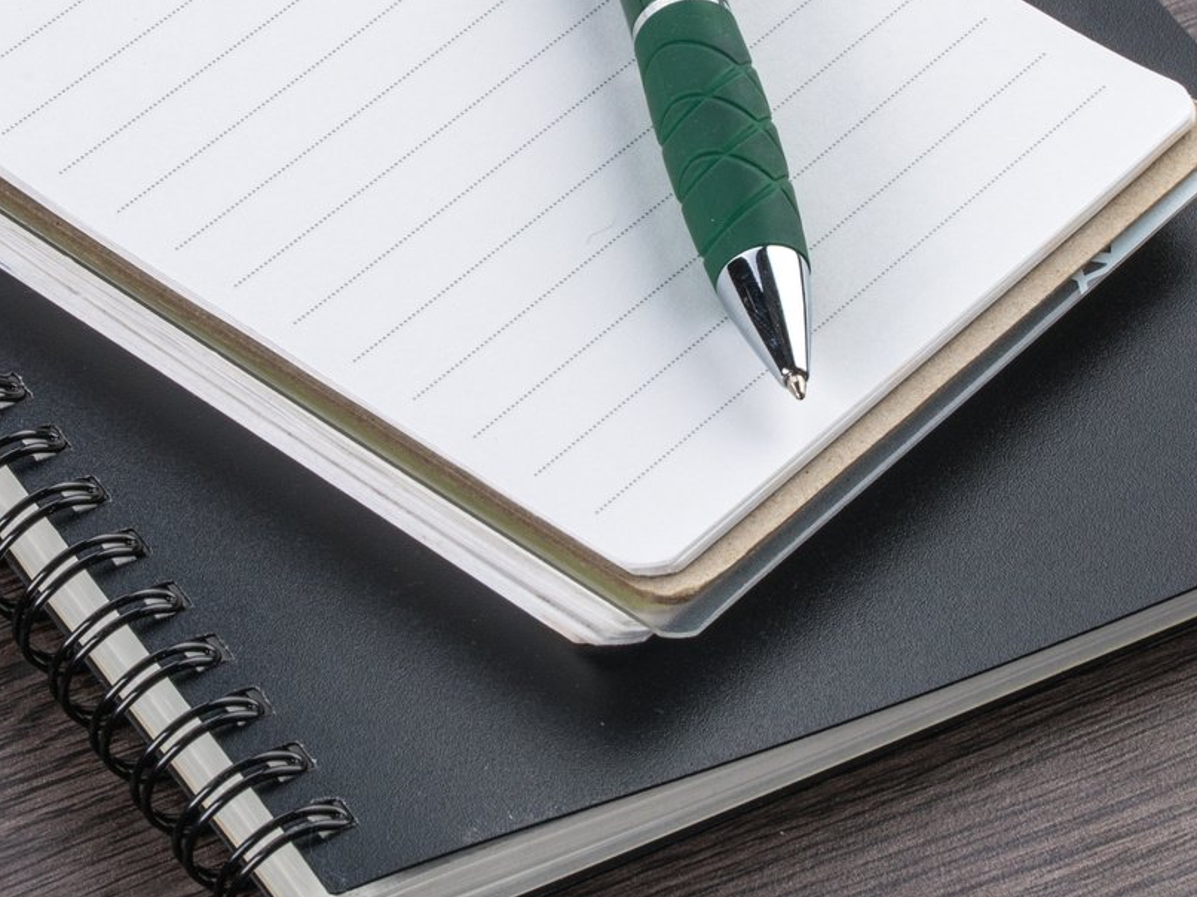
Query: I'm curious how wide the green rubber grip near (718, 132) is. No need to be exact. Spell it out.
Result: one centimetre
Query: Between the black notebook near (259, 559) and the spiral notebook with white pages near (366, 77), how far is it? No need to be exact. Spell it out.
Result: five centimetres
Query: What's the depth of the spiral notebook with white pages near (366, 77) in this frame? No need to be exact. Spell it out.
Result: forty-one centimetres
